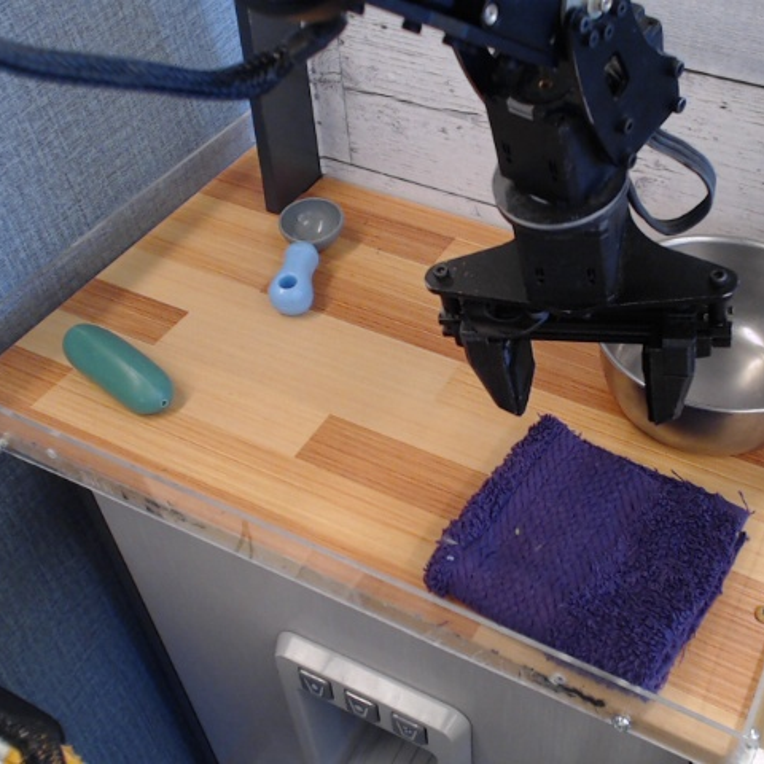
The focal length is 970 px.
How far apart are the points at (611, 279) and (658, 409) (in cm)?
6.5
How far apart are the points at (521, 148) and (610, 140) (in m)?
0.026
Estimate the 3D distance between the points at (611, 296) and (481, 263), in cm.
4.9
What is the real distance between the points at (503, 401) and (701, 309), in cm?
8.2
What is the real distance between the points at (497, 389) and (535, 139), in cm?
11.8
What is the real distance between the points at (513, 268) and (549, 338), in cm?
2.9
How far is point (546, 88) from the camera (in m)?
0.251
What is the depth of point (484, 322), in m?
0.331
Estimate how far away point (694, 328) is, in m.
0.313
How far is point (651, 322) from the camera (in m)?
0.323
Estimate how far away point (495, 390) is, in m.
0.355
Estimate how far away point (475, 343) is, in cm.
33.2
